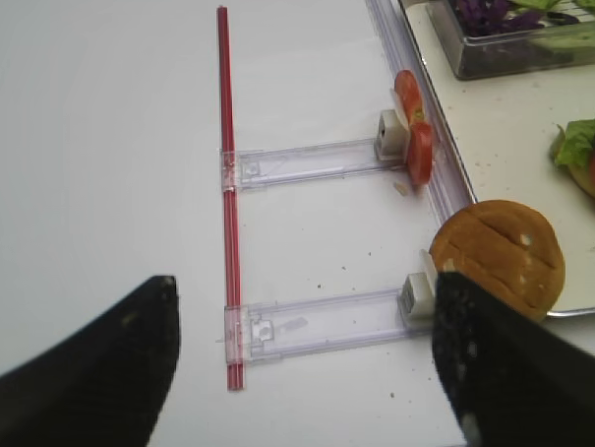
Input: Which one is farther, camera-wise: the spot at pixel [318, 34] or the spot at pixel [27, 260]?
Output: The spot at pixel [318, 34].
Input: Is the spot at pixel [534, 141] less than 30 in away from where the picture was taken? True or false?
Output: True.
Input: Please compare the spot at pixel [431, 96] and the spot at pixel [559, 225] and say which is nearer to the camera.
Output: The spot at pixel [559, 225].
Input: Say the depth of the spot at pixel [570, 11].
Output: 18.8 in.
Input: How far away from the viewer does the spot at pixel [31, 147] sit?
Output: 17.0 in.
